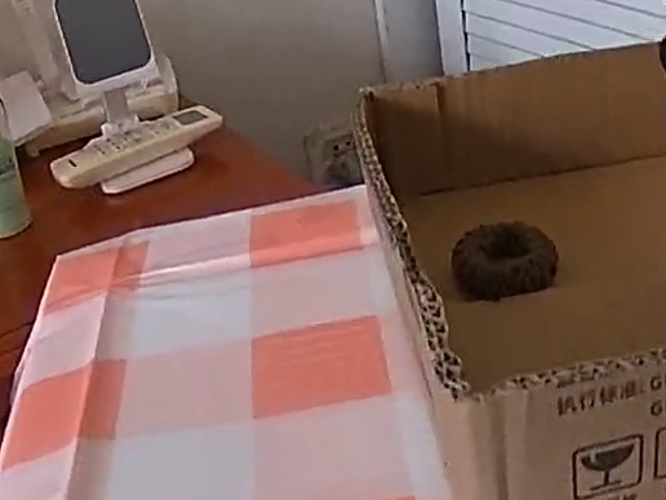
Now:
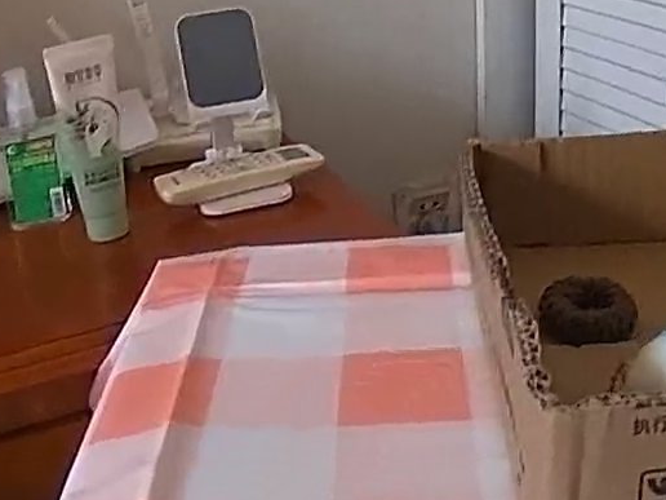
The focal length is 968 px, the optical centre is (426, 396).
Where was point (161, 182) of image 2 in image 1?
[58, 166]
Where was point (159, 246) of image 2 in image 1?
[63, 234]
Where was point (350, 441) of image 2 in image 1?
[267, 434]
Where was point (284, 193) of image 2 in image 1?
[185, 159]
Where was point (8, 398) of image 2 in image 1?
out of view
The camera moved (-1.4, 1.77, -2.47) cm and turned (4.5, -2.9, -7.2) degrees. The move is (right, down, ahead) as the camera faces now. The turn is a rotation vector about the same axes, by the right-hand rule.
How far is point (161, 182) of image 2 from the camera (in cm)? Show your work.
Same point in image 1: (58, 166)
Lens distortion: too large to triangulate
Depth by eye ≈ 71.7 cm
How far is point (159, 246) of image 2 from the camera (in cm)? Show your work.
Same point in image 1: (63, 234)
Lens distortion: too large to triangulate
Depth by eye ≈ 67.9 cm
